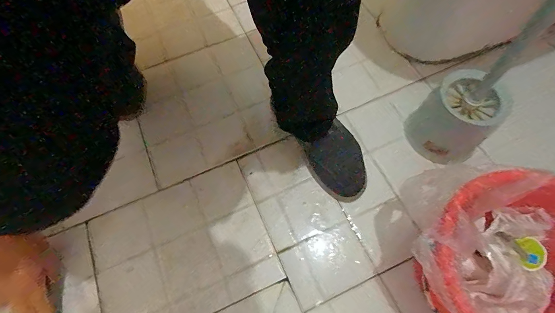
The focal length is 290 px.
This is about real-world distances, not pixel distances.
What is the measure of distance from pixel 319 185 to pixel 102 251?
0.415 meters

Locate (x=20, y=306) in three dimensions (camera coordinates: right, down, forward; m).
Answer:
(-0.400, 0.233, 0.456)

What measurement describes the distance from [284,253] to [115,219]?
1.064 ft

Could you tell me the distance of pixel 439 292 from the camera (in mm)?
334

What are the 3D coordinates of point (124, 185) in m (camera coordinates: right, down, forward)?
(-0.302, 0.057, 0.579)

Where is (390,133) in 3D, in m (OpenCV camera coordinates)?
(0.243, -0.050, 0.631)

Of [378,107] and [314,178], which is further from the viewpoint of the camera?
[378,107]

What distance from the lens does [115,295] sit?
1.639ft

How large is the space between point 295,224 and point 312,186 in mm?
79

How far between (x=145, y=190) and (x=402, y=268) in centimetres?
48.9

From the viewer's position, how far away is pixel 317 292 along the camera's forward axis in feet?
1.633

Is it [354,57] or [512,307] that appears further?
[354,57]

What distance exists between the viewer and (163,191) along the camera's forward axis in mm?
573

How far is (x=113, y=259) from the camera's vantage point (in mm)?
526

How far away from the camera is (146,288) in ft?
1.668

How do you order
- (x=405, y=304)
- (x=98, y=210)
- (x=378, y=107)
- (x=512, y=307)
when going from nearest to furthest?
(x=512, y=307)
(x=405, y=304)
(x=98, y=210)
(x=378, y=107)

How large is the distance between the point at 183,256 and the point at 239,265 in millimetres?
104

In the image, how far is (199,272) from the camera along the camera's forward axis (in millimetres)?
513

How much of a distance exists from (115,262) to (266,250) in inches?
10.63

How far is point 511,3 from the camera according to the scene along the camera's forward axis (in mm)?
445

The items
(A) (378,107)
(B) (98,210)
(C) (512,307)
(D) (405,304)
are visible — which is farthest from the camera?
(A) (378,107)

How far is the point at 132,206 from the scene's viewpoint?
0.562 metres

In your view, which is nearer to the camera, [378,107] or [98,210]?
[98,210]
